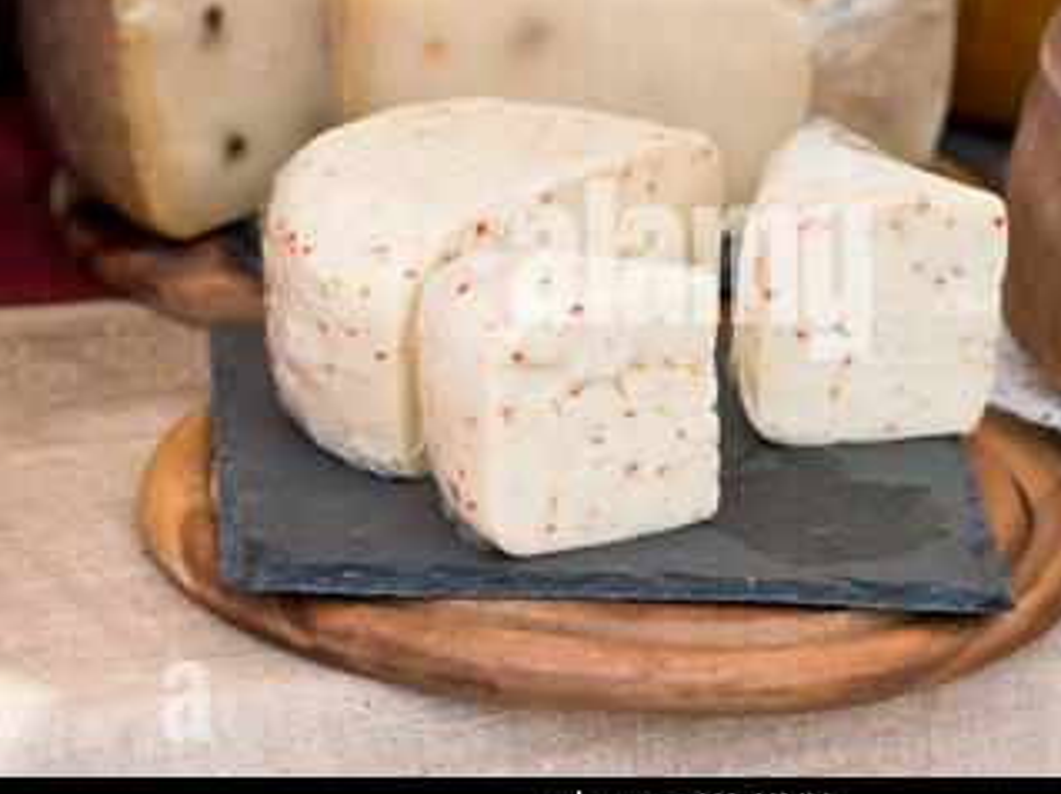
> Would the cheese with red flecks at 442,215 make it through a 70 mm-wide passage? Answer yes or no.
no
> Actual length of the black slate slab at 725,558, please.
~219 mm
